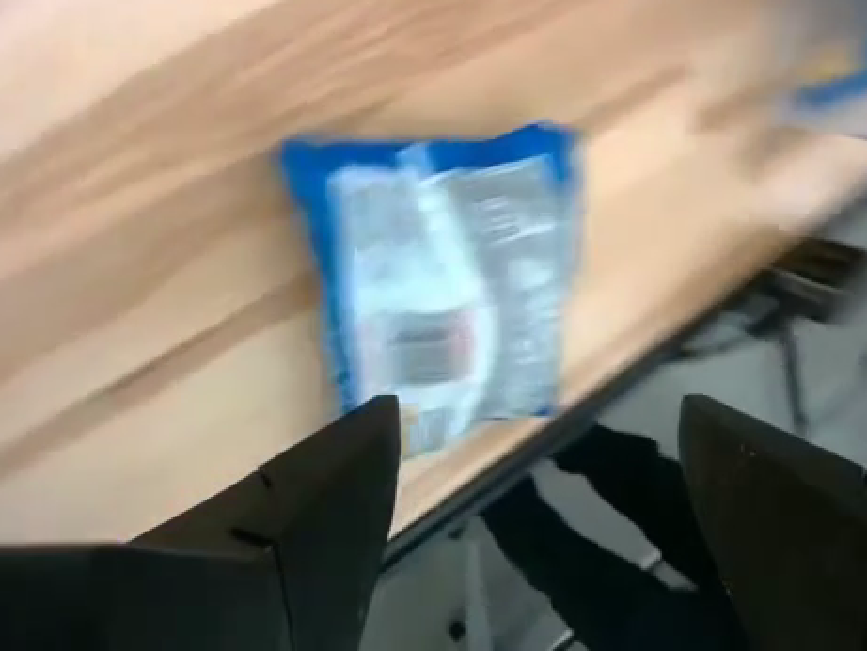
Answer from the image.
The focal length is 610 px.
[INFO] Euclidean distance to the loose blue-and-yellow noodle packet at (439,283) from fingertips: 146 mm
